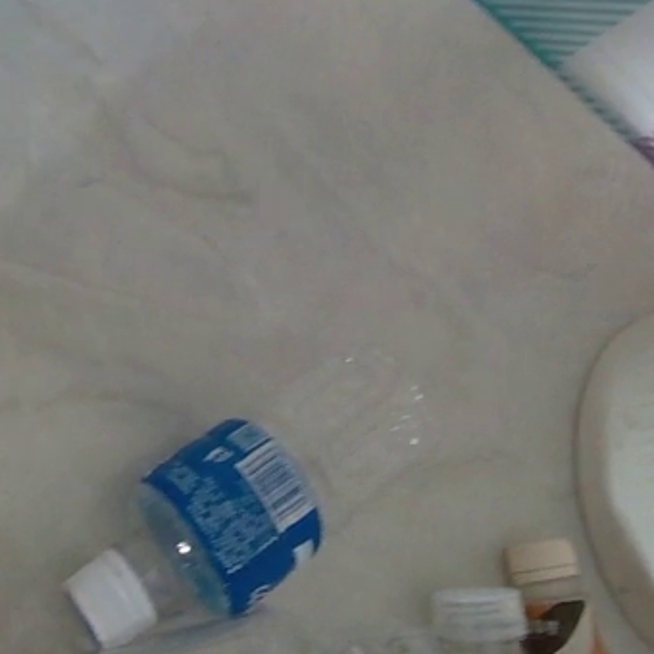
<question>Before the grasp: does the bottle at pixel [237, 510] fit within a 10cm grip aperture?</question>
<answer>yes</answer>
